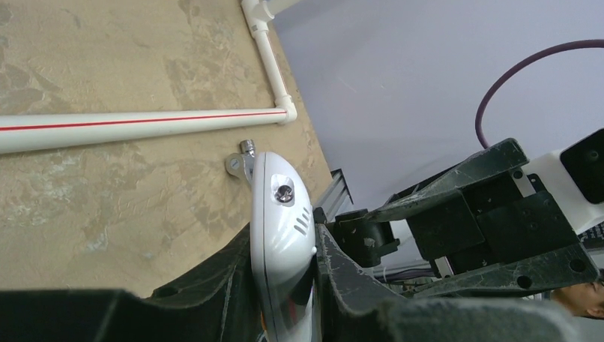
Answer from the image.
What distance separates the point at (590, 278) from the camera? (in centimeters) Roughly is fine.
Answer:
19 cm
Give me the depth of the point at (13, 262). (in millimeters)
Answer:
211 mm
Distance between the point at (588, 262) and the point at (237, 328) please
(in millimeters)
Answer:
217 mm
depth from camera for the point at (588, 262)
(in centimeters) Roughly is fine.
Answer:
19 cm
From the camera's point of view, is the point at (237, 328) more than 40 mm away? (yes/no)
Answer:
Yes
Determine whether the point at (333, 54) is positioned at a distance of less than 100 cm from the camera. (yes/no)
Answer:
Yes
